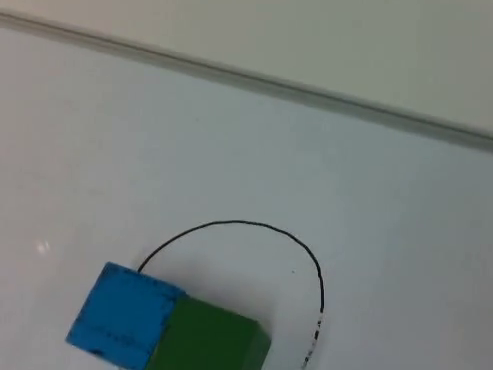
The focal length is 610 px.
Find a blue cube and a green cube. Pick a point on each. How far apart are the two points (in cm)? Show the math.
Blue cube: pixel (118, 326), depth ≈ 33.8 cm
Green cube: pixel (207, 337), depth ≈ 33.4 cm
Difference in the image plane ≈ 5.0 cm
Depth difference = 33.8 - 33.4 = 0.4 cm
Straight-line distance = sqrt(difference in the image plane^2 + depth difference^2) = sqrt(5.0^2 + 0.4^2) = 5.0 cm
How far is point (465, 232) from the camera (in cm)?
40.4
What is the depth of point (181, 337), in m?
0.33
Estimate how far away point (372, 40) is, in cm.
48.9
